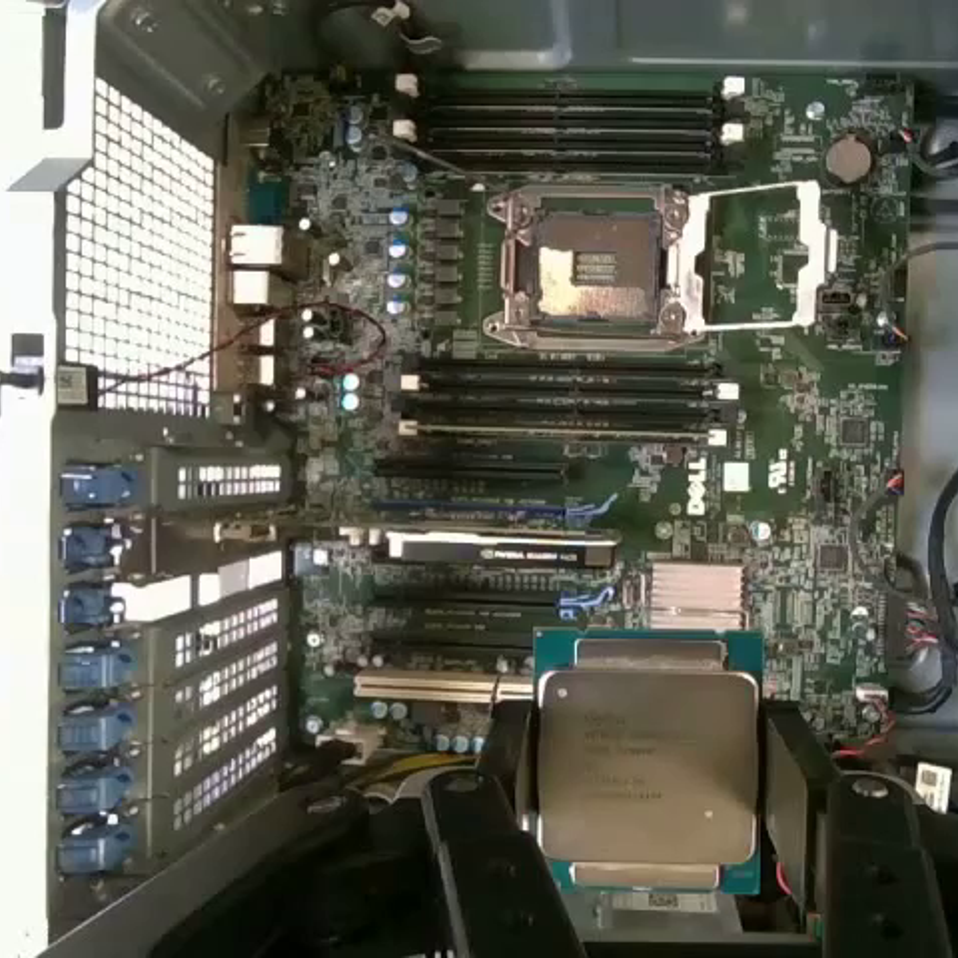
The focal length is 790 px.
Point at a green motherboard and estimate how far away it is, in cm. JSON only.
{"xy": [605, 398], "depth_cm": 36.8}
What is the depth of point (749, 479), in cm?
36.9
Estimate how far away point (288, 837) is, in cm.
9.5
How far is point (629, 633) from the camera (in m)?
0.161
